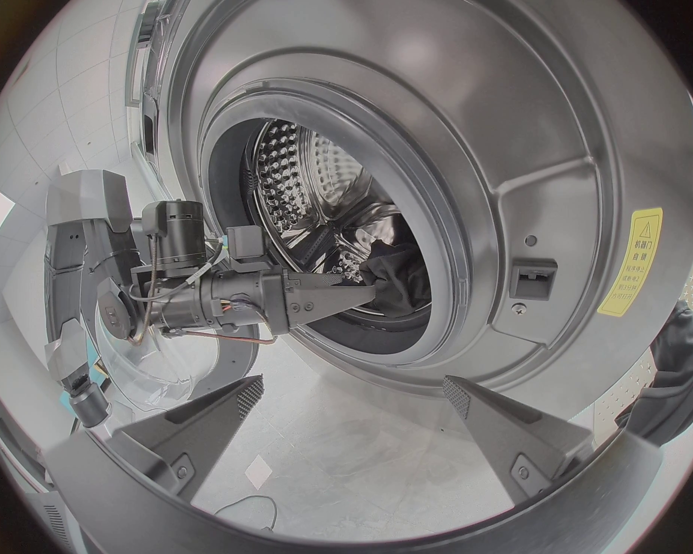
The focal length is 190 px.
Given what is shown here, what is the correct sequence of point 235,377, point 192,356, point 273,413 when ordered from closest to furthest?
point 192,356 < point 235,377 < point 273,413

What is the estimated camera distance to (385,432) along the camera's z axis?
400 millimetres

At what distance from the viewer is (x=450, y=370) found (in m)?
0.164

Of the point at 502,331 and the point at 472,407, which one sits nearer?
the point at 472,407

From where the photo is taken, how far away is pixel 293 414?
529 mm

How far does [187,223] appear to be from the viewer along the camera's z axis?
0.134 metres

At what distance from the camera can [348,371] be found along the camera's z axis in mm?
332

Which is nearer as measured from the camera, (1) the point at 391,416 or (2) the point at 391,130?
(2) the point at 391,130

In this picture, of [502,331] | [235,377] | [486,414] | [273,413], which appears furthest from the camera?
[273,413]

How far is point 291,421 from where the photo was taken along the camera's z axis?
0.511 m

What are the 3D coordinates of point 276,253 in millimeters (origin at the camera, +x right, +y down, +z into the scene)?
(-128, -42, 340)

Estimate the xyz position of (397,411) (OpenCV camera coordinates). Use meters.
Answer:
(0.119, 0.312, 0.385)

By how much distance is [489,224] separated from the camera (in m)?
0.072

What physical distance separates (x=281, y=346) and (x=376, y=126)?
2.913 ft

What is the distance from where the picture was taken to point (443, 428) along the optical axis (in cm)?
30.7

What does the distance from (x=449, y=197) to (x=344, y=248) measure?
0.495 metres

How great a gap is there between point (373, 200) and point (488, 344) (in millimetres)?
371

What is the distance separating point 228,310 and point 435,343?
0.582ft

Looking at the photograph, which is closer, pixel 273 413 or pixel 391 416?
pixel 391 416

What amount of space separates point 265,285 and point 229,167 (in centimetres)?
15.4

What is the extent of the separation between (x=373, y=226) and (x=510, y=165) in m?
0.429

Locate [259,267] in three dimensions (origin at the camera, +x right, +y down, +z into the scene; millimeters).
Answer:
(-77, -9, 165)

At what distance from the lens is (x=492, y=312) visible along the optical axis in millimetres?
98
